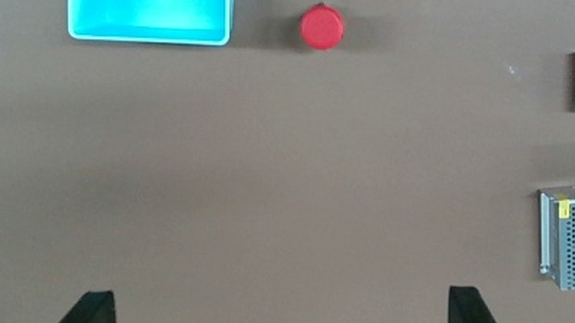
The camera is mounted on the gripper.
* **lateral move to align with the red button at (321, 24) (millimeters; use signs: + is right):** 10
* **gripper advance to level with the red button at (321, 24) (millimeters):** 345
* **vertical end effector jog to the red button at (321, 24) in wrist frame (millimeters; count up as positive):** 90
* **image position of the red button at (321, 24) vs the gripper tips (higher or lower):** higher
